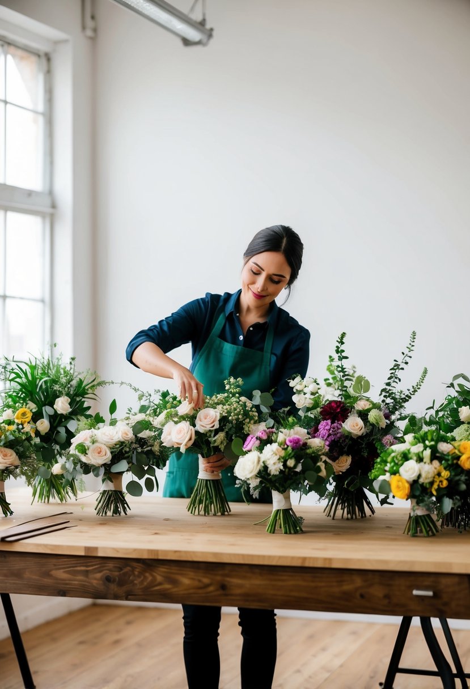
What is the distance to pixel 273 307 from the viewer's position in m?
3.21

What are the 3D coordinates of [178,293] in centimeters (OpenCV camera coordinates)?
(-36, -32, 496)

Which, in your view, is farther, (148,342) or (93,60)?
(93,60)

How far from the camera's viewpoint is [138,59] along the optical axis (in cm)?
502

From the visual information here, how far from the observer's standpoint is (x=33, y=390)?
2.86m

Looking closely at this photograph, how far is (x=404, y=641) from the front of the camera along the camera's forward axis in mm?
3062

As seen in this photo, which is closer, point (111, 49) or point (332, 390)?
point (332, 390)

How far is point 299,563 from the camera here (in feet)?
6.84

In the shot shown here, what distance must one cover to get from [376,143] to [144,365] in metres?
2.32

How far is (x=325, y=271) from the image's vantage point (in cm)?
463

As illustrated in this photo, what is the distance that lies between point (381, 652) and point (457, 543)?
6.85 ft

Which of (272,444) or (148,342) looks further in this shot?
(148,342)

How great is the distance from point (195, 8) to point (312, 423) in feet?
10.9

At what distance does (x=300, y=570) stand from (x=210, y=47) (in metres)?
3.71

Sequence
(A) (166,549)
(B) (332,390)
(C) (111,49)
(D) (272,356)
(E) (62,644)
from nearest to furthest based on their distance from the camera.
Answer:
1. (A) (166,549)
2. (B) (332,390)
3. (D) (272,356)
4. (E) (62,644)
5. (C) (111,49)

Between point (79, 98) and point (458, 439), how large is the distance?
3.60m

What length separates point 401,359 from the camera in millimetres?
4484

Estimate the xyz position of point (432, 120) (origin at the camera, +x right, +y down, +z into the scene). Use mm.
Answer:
(1124, -1278, 4414)

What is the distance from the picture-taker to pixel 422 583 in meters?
2.02

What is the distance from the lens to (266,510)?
112 inches

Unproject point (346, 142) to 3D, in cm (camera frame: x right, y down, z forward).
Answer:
(66, -119, 458)

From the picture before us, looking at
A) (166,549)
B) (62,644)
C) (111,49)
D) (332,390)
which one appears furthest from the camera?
(111,49)

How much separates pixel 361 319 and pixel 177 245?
1279 millimetres
